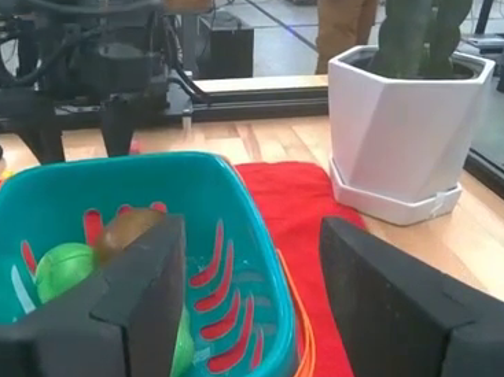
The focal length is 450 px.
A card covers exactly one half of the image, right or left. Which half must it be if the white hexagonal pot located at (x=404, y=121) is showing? left
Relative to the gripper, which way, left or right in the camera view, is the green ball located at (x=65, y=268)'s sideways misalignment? left
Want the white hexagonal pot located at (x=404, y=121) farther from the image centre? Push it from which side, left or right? left
